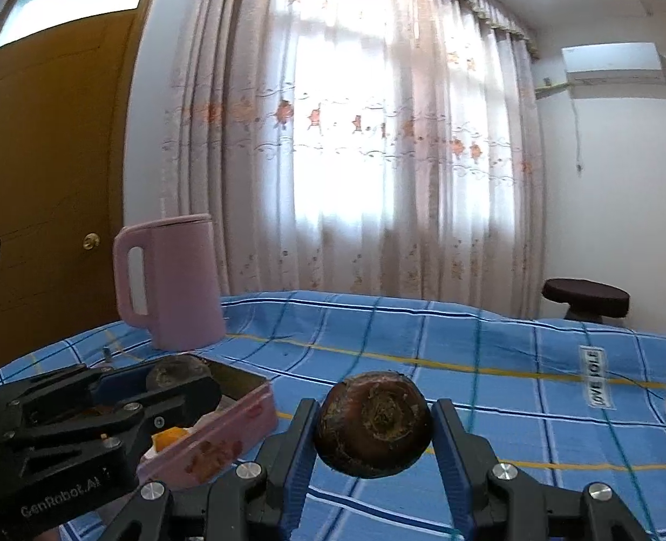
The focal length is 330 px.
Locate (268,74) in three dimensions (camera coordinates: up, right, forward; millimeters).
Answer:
(784, -274, 1139)

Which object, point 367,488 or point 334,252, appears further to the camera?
point 334,252

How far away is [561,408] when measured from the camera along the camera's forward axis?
26.3 cm

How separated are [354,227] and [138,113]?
3.310ft

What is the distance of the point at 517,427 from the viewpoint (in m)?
0.248

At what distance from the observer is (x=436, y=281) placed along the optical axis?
161.6cm

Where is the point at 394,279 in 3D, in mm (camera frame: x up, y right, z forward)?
(-40, 288, 1538)

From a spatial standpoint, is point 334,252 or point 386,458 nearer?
point 386,458

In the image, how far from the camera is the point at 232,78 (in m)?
1.066

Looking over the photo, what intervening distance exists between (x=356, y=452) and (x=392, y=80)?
5.404 ft

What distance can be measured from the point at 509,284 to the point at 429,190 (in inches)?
36.63

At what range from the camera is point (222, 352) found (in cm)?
47.8

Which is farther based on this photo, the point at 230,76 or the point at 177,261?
the point at 230,76

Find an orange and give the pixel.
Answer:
(168, 439)

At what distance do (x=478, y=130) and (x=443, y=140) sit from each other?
0.385 meters

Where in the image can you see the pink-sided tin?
(213,447)

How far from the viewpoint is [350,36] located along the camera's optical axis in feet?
4.190

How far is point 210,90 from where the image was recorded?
3.303 ft

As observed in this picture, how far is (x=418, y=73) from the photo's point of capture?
1.403 metres
